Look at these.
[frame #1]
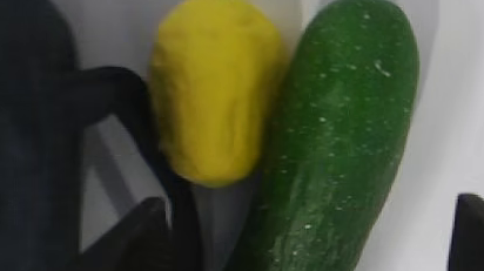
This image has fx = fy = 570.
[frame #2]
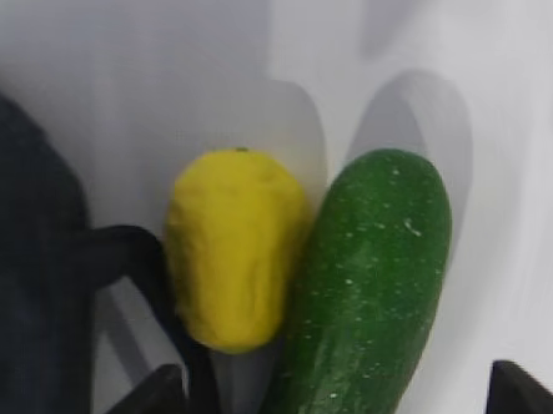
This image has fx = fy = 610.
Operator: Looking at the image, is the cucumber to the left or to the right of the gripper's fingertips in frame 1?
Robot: right
